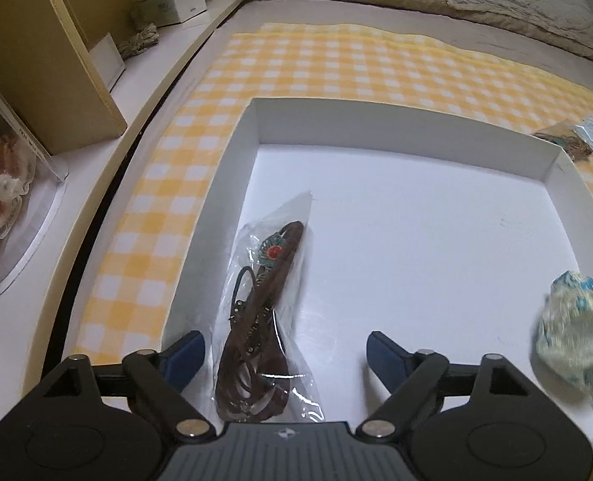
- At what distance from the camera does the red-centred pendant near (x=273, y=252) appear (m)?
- 0.176 m
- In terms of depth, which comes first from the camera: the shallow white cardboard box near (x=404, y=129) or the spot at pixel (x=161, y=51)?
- the shallow white cardboard box near (x=404, y=129)
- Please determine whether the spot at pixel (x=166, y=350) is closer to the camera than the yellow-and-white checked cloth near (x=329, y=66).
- yep
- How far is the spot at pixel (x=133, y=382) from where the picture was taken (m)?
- 0.076 m
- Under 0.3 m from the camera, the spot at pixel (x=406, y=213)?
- yep
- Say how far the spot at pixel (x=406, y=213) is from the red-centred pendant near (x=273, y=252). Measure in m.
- 0.109 m
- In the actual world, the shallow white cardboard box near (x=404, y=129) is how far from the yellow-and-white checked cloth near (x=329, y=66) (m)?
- 0.191 m
